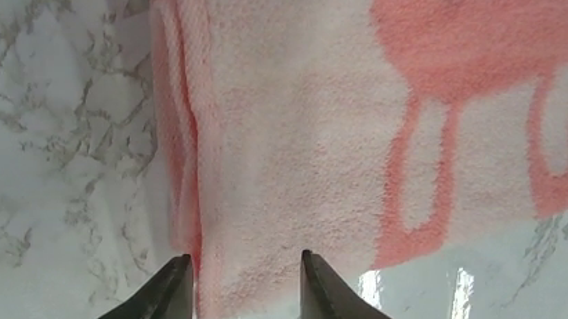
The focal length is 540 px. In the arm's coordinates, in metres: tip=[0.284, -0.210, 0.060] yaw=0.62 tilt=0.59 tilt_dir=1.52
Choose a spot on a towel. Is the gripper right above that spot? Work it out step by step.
Towel: pixel (353, 102)
Spot straight below the gripper: (221, 239)
Gap right in the picture ≈ 0.048 m
Gap up in the picture ≈ 0.036 m
Picture right, in the arm's axes = (cos(yaw), sin(yaw)) = (cos(0.62), sin(0.62)) = (0.814, 0.581)
Picture up, in the arm's axes = (-sin(yaw), cos(yaw)) = (-0.581, 0.814)
Move = gap right * picture right + gap up * picture up = 0.048 * (0.814, 0.581) + 0.036 * (-0.581, 0.814) = (0.018, 0.057) m
New position = tip + move = (0.284, -0.210) + (0.018, 0.057) = (0.302, -0.153) m
Length of the move = sqrt(0.018^2 + 0.057^2) = 0.060 m
Lined up (within 0.02 m)? 0.060 >= 0.02, so no
